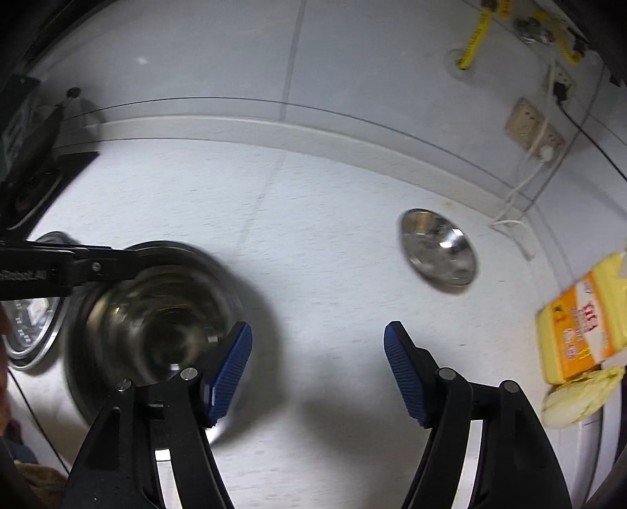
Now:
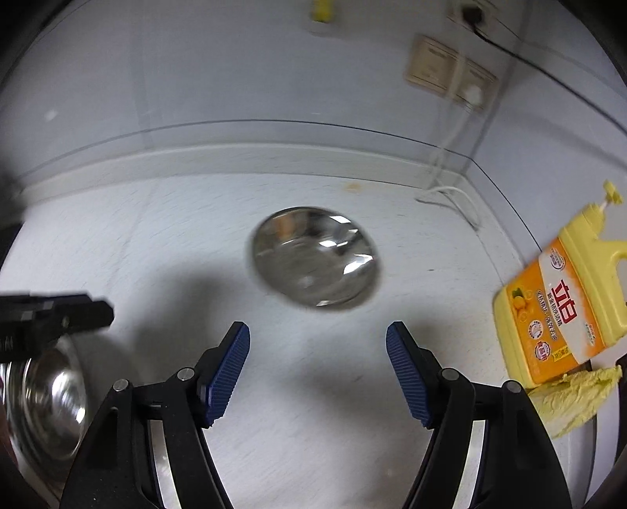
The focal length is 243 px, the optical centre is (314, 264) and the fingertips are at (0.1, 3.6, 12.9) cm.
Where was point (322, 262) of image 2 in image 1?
[437, 256]
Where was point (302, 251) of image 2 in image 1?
[422, 244]
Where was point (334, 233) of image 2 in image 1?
[449, 237]
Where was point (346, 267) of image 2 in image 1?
[455, 264]
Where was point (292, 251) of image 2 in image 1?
[416, 242]
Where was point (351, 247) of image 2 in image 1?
[460, 251]
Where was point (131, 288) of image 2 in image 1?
[275, 239]
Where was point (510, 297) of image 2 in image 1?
[552, 311]
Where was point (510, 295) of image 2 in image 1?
[552, 310]
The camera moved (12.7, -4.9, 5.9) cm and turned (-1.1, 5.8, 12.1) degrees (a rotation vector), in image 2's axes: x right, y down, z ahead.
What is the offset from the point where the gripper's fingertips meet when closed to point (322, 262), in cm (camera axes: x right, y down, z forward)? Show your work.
In image 1: (437, 256)
Lens distortion: too large to triangulate
Depth ≈ 26.5 cm
Right of the camera = (x − centre x) × depth / focal length = (322 − 314) × 26.5 / 243 = 0.9 cm
Down from the camera = (y − centre y) × depth / focal length = (262 − 264) × 26.5 / 243 = -0.2 cm
From the fingertips = (right, down, depth) − fingertips = (0.9, -0.2, 26.5) − (0.1, 3.6, 12.9) = (0.8, -3.8, 13.6) cm
Is that point where the fingertips would close? no
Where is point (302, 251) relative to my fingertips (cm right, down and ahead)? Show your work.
In image 1: (422, 244)
Lens distortion: too large to triangulate
Depth ≈ 26.7 cm
Right of the camera = (x − centre x) × depth / focal length = (302 − 314) × 26.7 / 243 = -1.3 cm
Down from the camera = (y − centre y) × depth / focal length = (251 − 264) × 26.7 / 243 = -1.4 cm
From the fingertips = (right, down, depth) − fingertips = (-1.3, -1.4, 26.7) − (0.1, 3.6, 12.9) = (-1.4, -5.0, 13.8) cm
Is that point where the fingertips would close? no
